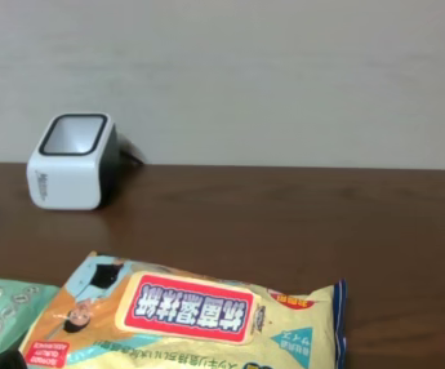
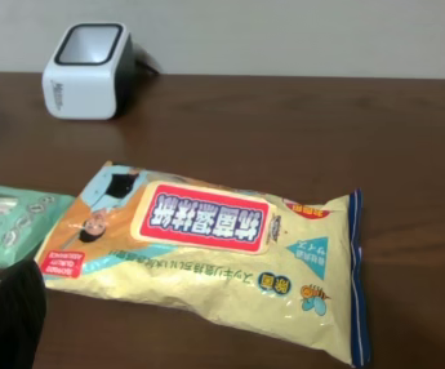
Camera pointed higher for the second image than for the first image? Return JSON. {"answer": "no"}
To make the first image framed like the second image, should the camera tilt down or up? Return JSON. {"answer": "down"}
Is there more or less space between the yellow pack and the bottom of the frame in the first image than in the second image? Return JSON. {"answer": "less"}
